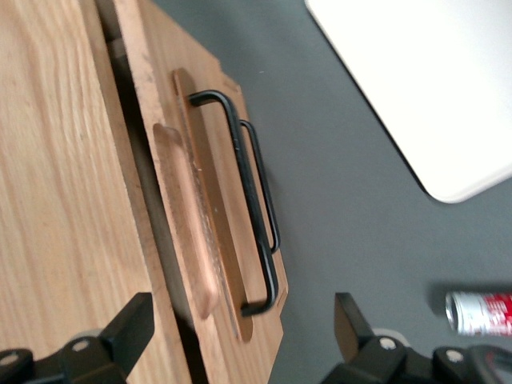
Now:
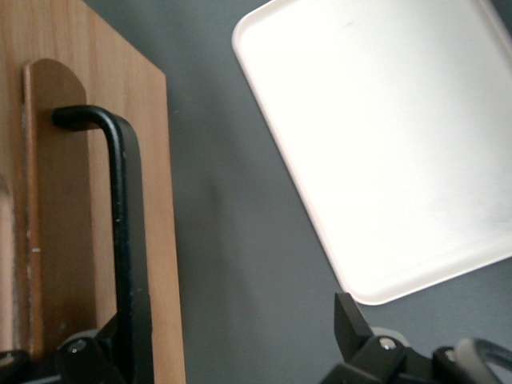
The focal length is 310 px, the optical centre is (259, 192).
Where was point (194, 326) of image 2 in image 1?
[304, 244]
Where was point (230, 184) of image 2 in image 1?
[319, 124]
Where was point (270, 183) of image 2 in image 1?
[353, 118]
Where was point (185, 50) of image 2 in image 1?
[262, 14]
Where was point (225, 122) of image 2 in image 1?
[307, 72]
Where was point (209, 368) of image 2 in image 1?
[320, 274]
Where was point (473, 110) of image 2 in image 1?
out of view
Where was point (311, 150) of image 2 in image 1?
[387, 83]
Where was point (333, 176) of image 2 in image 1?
[408, 103]
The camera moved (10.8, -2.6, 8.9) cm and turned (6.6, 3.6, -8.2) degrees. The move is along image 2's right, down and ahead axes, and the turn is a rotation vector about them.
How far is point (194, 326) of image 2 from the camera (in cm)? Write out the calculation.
In image 1: (304, 244)
Lens distortion: small
With the camera's turn undone = (304, 244) rotated by (-6.6, -3.6, 8.2) degrees = (275, 286)
Disparity in x = 275 - 194 = 81 px
Pixels from centre = 275 - 259 = 16 px
Depth = (focal length × move right - pixels from centre × move ahead) / disparity = (310 × 10.8 - 16 × 8.9) / 81 = (3348 - 142.4) / 81 = 3205.6 / 81 = 39.6 cm
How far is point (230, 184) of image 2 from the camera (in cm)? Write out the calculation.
In image 1: (319, 124)
Lens distortion: small
With the camera's turn undone = (319, 124) rotated by (-6.6, -3.6, 8.2) degrees = (305, 169)
Disparity in x = 305 - 230 = 75 px
Pixels from centre = 305 - 259 = 46 px
Depth = (focal length × move right - pixels from centre × move ahead) / disparity = (310 × 10.8 - 46 × 8.9) / 75 = (3348 - 409.4) / 75 = 2938.6 / 75 = 39.2 cm
